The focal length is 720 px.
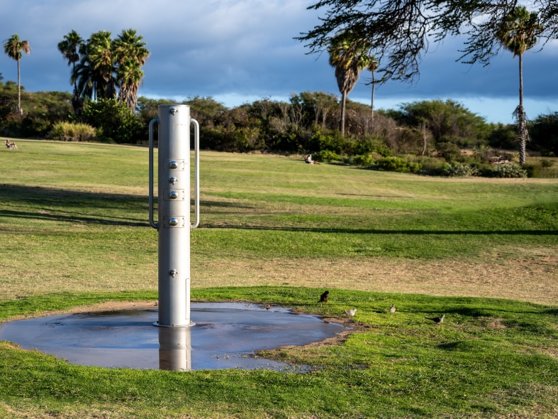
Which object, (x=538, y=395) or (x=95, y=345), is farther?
(x=95, y=345)

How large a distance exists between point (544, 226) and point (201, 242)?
42.7ft

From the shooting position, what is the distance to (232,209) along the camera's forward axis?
30.4 metres

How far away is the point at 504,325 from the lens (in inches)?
379

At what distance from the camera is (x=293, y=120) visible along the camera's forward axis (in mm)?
70813

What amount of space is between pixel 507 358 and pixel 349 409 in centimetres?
264

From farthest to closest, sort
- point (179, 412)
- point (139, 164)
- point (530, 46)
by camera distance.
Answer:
point (139, 164)
point (530, 46)
point (179, 412)

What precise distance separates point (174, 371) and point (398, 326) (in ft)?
12.3

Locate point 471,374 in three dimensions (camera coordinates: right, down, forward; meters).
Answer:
(1.78, 1.52, 6.68)

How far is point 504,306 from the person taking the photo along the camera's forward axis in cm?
1155

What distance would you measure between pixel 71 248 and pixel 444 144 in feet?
194

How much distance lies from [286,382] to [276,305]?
14.9 feet

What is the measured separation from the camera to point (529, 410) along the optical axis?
18.3ft

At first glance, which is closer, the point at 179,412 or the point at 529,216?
the point at 179,412

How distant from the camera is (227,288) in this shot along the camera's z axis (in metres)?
13.0

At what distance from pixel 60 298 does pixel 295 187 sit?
28633 mm

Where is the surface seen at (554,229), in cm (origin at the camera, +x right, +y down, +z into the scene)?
(991, 70, 2607)

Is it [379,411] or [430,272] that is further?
[430,272]

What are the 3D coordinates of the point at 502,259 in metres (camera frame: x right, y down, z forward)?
(6.11, 1.37, 19.83)

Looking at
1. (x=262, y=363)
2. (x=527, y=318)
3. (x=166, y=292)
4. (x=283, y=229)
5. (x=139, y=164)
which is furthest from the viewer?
(x=139, y=164)

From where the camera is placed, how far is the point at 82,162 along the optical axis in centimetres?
4615

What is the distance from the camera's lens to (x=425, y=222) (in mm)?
27437

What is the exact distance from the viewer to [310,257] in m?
19.8
